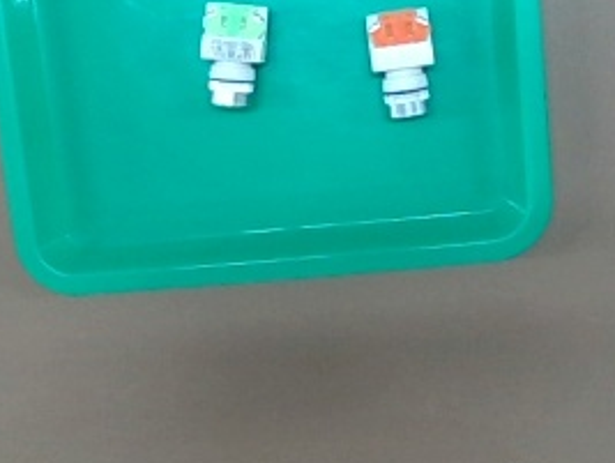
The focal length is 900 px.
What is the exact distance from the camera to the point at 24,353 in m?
0.603

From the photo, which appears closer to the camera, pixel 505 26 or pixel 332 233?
pixel 505 26

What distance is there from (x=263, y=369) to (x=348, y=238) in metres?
0.108

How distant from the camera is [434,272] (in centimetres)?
57.4

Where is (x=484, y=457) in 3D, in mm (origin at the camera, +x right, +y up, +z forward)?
(116, -147, 599)

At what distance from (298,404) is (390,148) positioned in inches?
7.08

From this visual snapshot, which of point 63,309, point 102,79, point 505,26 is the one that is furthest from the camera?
point 63,309

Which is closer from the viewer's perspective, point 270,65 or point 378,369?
point 270,65

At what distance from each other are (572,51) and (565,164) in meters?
0.070

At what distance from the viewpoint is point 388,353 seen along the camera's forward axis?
588 mm

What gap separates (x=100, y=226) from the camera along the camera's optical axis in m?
0.580

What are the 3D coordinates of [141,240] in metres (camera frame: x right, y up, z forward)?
(-0.107, -0.005, 0.580)

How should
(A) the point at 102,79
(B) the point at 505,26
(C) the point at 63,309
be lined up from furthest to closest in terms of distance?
(C) the point at 63,309 > (A) the point at 102,79 > (B) the point at 505,26

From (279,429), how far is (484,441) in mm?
135

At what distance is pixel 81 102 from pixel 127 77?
3.4 centimetres

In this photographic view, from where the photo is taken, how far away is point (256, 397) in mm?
600

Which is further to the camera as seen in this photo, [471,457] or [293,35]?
[471,457]

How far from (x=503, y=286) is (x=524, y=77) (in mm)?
137

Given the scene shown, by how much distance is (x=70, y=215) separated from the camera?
577 mm

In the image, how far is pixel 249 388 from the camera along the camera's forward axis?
59.9 cm

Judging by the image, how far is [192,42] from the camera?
1.806ft

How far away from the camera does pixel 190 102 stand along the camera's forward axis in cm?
55.9

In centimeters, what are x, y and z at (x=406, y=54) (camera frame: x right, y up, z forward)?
(5.8, 10.4, 51.6)
